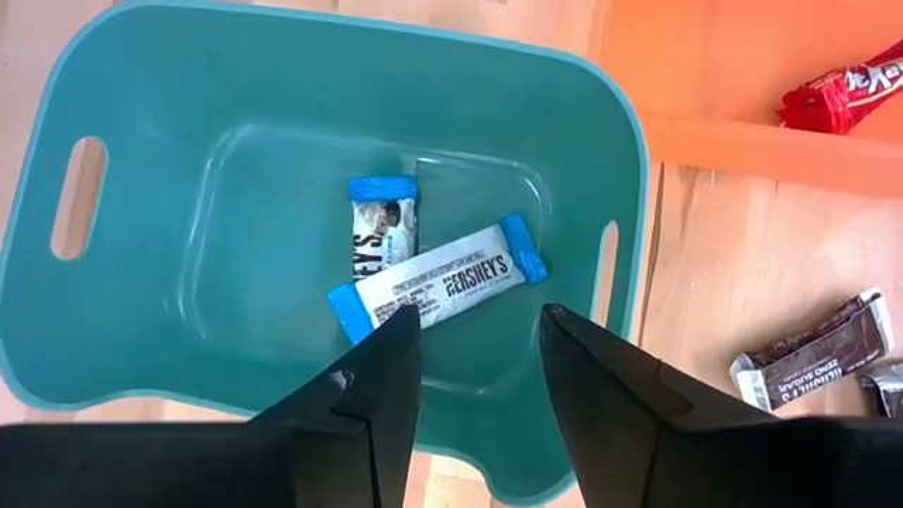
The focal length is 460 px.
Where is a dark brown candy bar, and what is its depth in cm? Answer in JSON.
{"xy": [807, 360], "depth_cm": 19.7}
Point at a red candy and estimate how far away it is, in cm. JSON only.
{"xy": [826, 106], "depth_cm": 19.2}
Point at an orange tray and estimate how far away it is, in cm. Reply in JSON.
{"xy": [707, 58], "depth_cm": 22.5}
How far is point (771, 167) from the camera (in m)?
0.199
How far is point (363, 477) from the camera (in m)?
0.053
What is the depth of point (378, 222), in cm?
20.7
